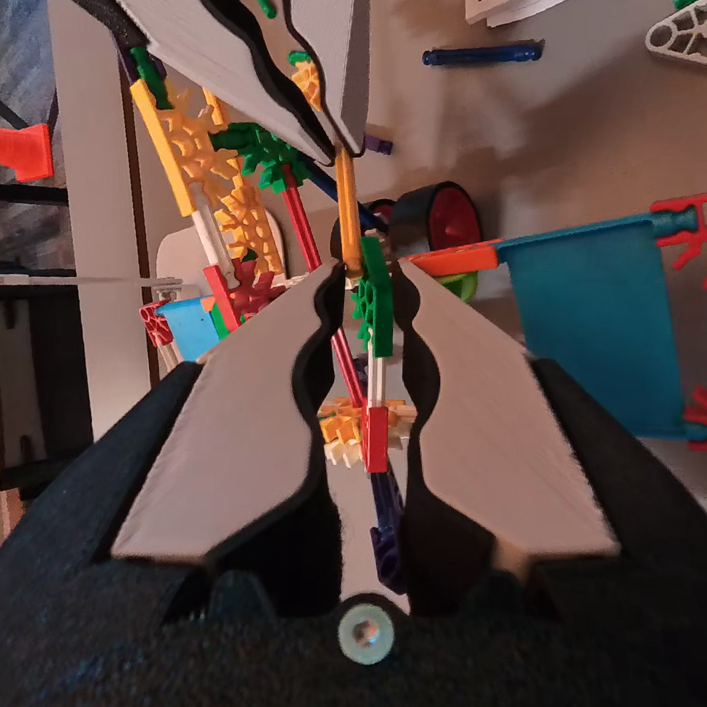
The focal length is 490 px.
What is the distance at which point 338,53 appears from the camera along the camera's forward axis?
0.421 feet

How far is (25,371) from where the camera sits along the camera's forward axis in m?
1.270

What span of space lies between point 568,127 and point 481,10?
0.195ft

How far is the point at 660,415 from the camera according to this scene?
4.97 inches

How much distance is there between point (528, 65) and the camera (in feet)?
0.610

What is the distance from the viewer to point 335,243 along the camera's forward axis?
0.717 feet

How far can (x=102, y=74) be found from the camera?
453 millimetres

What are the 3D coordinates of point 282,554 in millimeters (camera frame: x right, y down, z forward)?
(-9, 28, 73)

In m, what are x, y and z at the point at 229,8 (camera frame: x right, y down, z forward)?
(-0.032, -0.091, 0.124)

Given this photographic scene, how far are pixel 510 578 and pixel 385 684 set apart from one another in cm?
1.9

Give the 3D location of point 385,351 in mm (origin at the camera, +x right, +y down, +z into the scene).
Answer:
(10, -2, 147)

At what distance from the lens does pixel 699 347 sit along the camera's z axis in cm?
16.3

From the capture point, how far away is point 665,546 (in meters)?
0.063

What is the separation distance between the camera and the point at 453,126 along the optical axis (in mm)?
213
